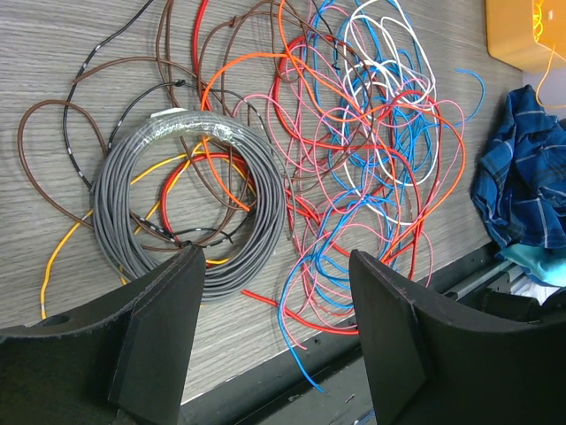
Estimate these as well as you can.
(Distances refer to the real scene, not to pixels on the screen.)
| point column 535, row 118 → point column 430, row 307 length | 57 centimeters. |
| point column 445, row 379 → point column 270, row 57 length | 25 centimeters. |
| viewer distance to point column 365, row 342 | 12 centimeters. |
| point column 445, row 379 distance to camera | 6 centimeters. |
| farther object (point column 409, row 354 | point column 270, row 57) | Point column 270, row 57. |
